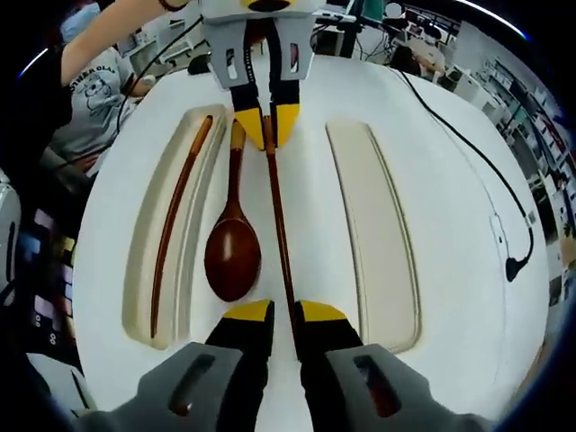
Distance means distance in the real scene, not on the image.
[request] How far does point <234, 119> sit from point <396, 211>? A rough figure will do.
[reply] about 20 centimeters
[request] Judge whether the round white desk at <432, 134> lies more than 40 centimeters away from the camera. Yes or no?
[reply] no
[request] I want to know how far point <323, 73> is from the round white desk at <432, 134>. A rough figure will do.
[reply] about 22 centimeters
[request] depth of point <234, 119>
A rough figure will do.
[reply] about 19 centimeters
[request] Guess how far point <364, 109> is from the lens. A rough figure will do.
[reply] about 22 centimeters
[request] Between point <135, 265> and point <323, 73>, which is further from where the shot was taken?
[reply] point <323, 73>
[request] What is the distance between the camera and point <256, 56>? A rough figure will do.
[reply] about 31 centimeters
